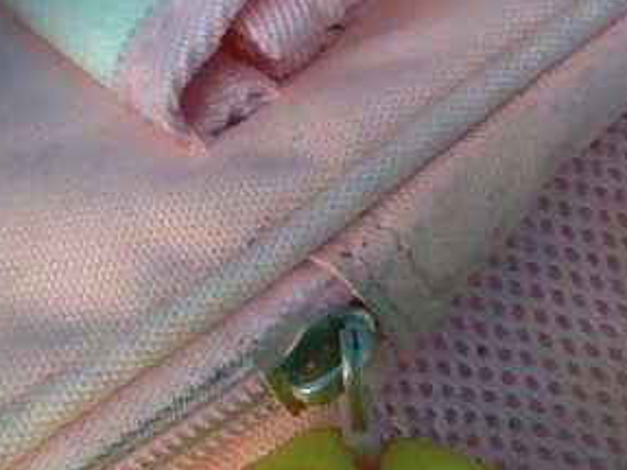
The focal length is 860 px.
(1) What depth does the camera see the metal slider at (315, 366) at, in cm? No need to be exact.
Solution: Depth: 10 centimetres.
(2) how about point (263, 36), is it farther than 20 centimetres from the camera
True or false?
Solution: False
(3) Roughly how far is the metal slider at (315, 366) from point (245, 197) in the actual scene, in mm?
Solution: Approximately 21 millimetres.
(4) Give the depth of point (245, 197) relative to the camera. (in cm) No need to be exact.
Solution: Somewhere near 10 centimetres.
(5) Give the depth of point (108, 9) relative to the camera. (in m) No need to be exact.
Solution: That's 0.12 metres.
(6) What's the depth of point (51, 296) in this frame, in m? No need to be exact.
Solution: Depth: 0.11 metres.
